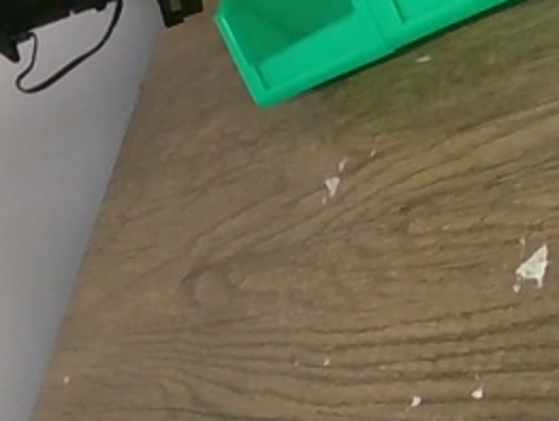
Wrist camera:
The distance from the camera to pixel 90,103 is 88.5 centimetres.
Along the camera's viewing axis, pixel 152,56 is 86.3 centimetres out.
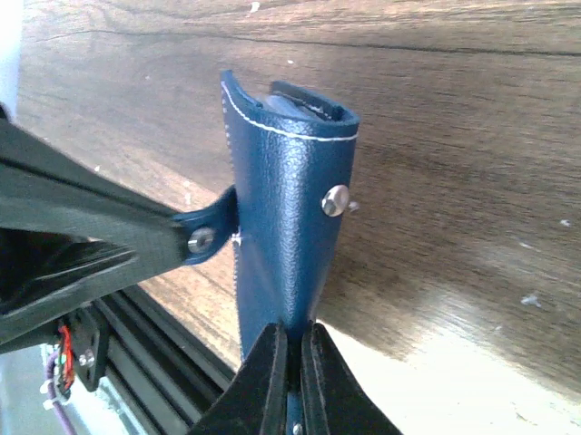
The distance from the camera to pixel 280,260 is 7.8 centimetres.
Along the camera's viewing axis, pixel 573,206 is 10.3 centimetres out.
